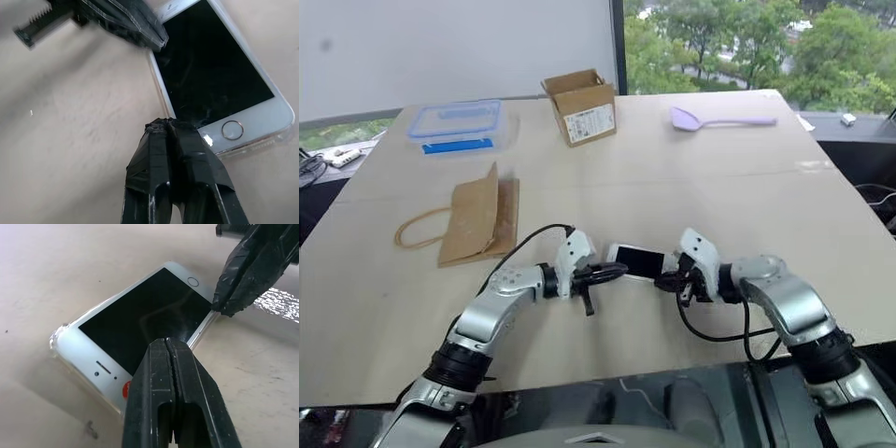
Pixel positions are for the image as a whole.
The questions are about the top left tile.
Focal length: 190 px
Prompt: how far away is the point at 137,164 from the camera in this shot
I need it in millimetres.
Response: Approx. 64 mm.

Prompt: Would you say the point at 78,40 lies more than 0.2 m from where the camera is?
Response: No.

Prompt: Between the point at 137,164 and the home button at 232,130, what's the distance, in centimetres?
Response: Approx. 5.3 cm.

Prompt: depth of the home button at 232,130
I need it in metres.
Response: Approx. 0.091 m.

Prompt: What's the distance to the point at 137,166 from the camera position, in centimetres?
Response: Approx. 6.3 cm.

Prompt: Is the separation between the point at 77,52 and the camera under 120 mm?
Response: No.

